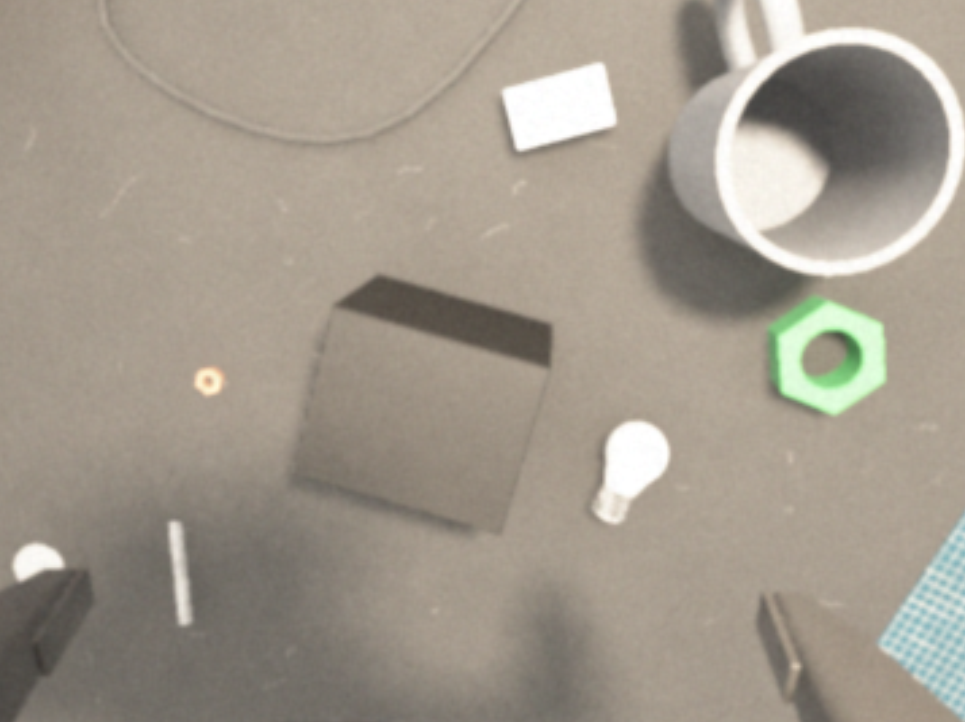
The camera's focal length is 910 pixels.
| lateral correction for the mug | right 13 centimeters |
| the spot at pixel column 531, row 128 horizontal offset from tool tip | right 2 centimeters |
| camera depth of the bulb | 37 centimeters |
